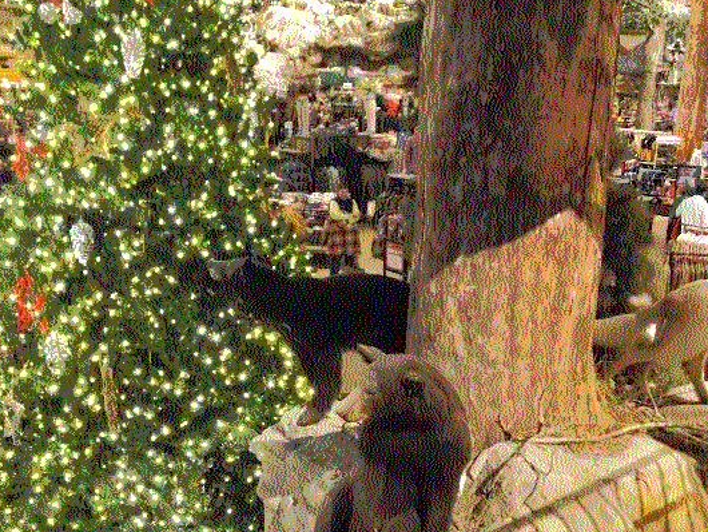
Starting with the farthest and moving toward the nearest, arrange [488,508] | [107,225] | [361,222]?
[361,222], [107,225], [488,508]

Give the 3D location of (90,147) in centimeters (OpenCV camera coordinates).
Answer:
(-107, -48, 322)

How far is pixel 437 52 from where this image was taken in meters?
2.20

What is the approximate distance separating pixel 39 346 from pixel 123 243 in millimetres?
605

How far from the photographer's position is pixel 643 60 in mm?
11430

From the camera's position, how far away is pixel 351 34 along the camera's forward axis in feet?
17.4

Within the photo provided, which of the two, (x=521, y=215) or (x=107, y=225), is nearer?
(x=521, y=215)

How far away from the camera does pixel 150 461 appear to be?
11.1 ft

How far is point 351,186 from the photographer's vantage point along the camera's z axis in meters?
11.2

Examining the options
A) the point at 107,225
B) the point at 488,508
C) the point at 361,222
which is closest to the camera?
the point at 488,508

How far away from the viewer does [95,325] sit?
10.8ft

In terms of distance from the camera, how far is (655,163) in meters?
8.61

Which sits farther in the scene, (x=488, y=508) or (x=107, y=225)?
(x=107, y=225)

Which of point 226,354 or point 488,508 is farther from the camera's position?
point 226,354

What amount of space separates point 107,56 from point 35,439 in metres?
1.64

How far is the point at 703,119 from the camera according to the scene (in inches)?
415

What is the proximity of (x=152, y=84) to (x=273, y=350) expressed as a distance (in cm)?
125

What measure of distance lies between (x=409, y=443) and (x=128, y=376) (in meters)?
1.90

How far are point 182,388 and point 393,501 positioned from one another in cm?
178

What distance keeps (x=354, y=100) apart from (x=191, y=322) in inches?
481

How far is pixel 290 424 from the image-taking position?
286 centimetres

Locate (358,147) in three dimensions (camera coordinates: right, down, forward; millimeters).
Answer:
(74, -1756, 11594)

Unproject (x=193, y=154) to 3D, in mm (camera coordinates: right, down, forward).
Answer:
(-669, -463, 3275)
